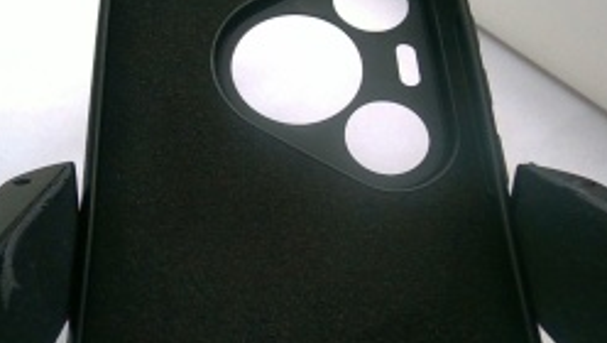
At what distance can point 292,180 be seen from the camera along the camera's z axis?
0.318 ft

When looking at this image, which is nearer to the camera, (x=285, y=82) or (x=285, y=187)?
(x=285, y=187)

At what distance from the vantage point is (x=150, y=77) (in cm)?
10.0

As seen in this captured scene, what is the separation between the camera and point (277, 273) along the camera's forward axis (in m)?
0.09

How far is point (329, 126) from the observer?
0.10 meters

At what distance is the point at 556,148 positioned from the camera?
27.3cm

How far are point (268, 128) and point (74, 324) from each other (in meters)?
0.05

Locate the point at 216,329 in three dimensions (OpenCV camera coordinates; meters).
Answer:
(-0.014, 0.025, 0.083)

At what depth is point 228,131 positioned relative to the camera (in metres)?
0.10

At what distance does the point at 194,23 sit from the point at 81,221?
4.6cm

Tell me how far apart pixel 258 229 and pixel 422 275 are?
28mm

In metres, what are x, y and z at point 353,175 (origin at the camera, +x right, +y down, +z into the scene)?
(0.009, 0.001, 0.098)

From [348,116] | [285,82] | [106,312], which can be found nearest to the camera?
[106,312]

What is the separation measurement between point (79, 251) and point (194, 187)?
0.074ft

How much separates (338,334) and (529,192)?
0.04 m

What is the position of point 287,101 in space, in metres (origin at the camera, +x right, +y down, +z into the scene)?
(-0.008, -0.032, 0.251)

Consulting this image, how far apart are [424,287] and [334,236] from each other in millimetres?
17

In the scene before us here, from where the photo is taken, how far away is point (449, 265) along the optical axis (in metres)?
0.09

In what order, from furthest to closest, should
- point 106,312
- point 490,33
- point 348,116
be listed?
point 490,33 → point 348,116 → point 106,312

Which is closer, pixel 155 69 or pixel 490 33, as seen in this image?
pixel 155 69

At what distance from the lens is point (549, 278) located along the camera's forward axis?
8.8cm

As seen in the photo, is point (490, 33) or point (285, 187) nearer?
point (285, 187)

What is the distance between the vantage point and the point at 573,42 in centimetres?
29.0
